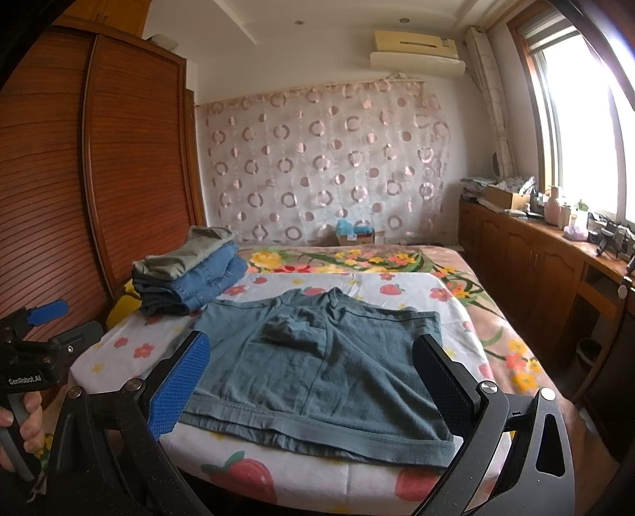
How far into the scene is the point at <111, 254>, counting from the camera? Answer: 74.9 centimetres
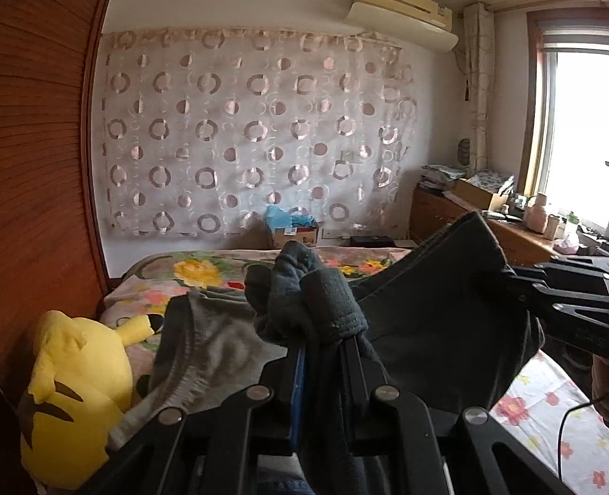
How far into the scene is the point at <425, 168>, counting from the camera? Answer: 207.0 centimetres
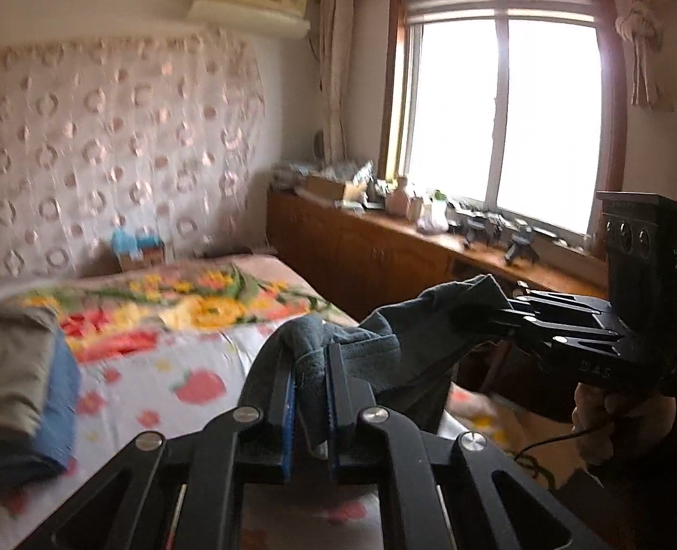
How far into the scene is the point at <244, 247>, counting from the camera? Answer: 228.5 centimetres
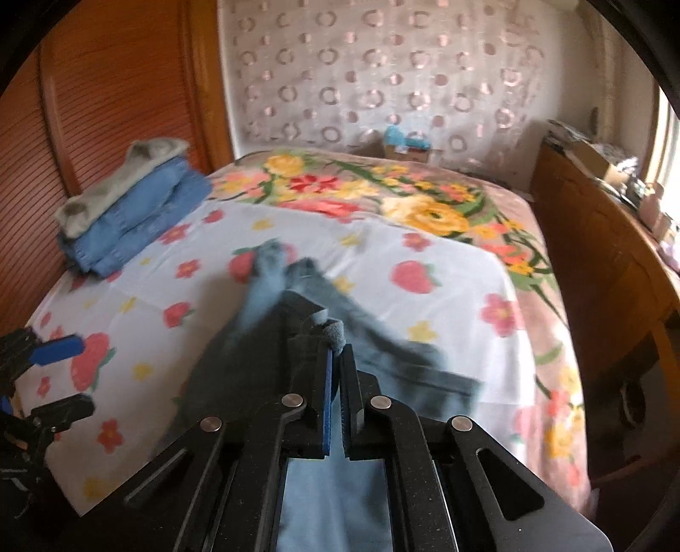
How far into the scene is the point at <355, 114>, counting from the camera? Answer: 160.2 centimetres
